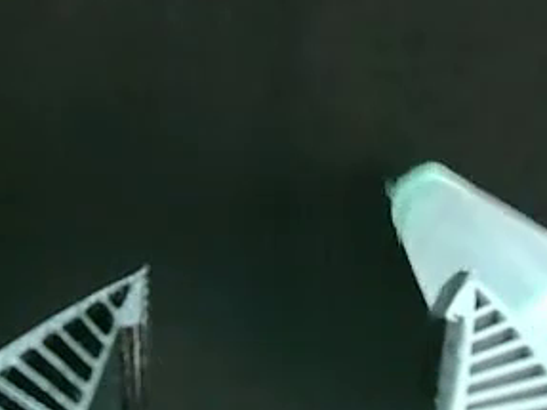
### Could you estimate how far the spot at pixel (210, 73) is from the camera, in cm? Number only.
39.4

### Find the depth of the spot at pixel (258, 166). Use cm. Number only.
37.8

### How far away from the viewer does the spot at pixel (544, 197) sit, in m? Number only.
0.347

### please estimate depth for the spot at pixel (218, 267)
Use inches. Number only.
14.6

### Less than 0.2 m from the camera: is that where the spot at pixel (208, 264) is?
no

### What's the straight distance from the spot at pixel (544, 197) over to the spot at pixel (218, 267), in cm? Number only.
13.4

